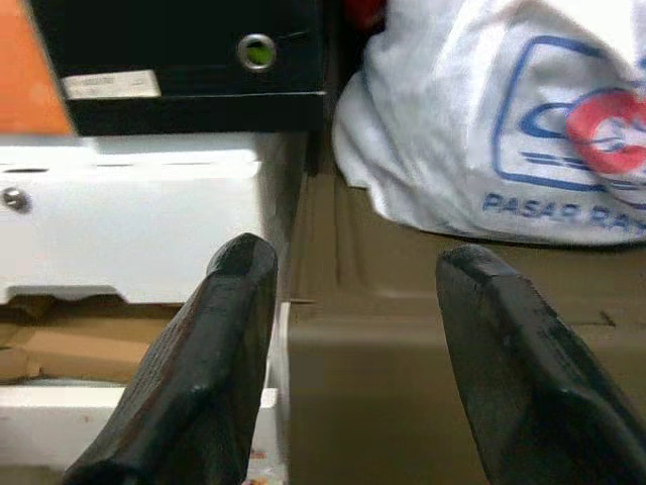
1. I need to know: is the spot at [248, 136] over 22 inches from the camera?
no
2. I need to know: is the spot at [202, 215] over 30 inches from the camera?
no
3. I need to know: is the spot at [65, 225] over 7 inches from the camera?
yes
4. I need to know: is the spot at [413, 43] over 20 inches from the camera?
no
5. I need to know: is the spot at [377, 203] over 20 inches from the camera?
no
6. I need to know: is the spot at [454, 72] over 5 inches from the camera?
yes
